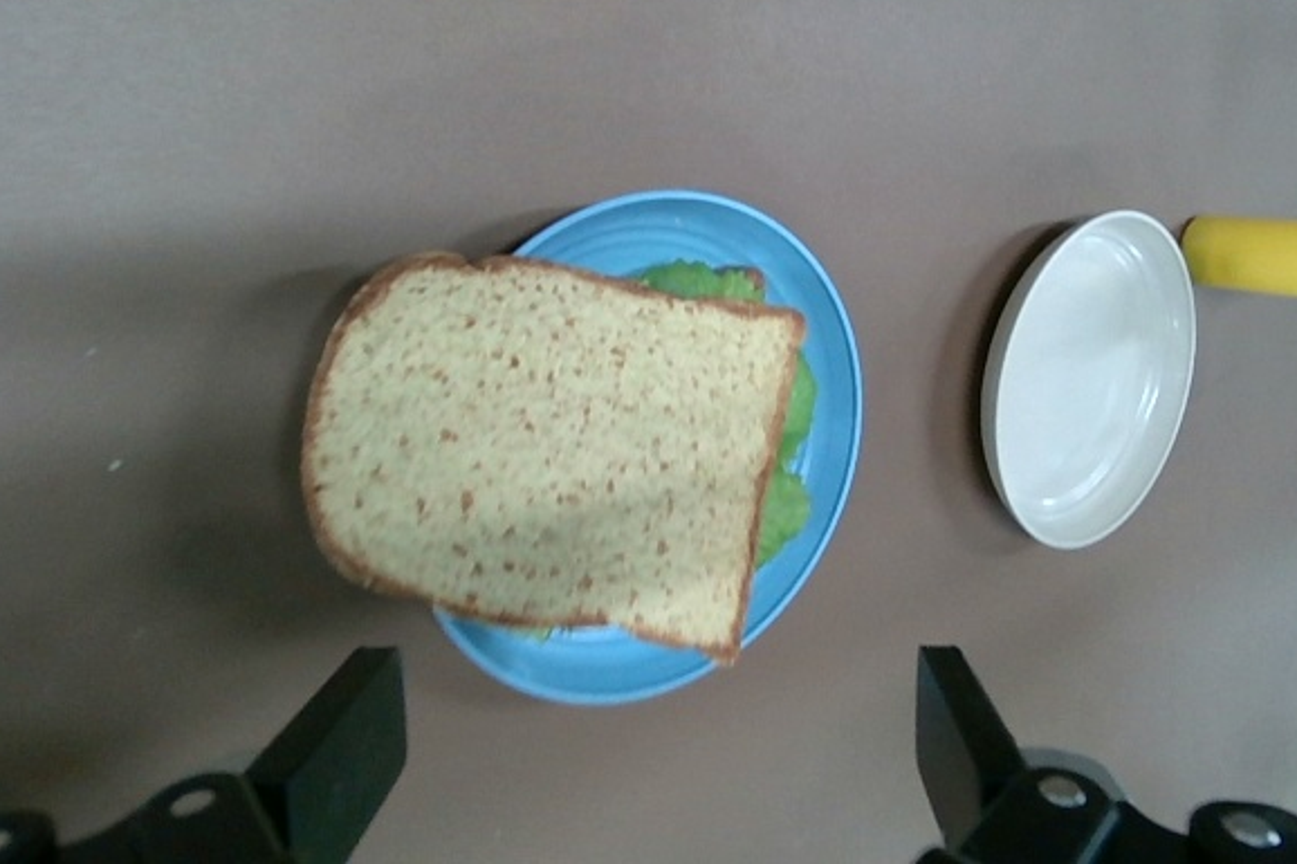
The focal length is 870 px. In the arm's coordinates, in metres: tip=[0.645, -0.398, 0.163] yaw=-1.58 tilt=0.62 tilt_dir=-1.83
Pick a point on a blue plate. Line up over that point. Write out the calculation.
Blue plate: pixel (618, 236)
Going straight down, the gripper lands at: (448, 467)
Gap right in the image ~ 0.084 m
Gap up in the image ~ 0.060 m
Image right, in the arm's axes = (cos(yaw), sin(yaw)) = (cos(-1.58), sin(-1.58)) = (-0.009, -1.000)
Image up, in the arm's axes = (-sin(yaw), cos(yaw)) = (1.000, -0.009)
Move = gap right * image right + gap up * image up = 0.084 * (-0.009, -1.000) + 0.060 * (1.000, -0.009) = (0.059, -0.085) m
Goal = tip + move = (0.645, -0.398) + (0.059, -0.085) = (0.704, -0.483) m
Length of the move = sqrt(0.059**2 + (-0.085)**2) = 0.103 m
Lined up before moving (within 0.02 m)? 0.103 >= 0.02, so no
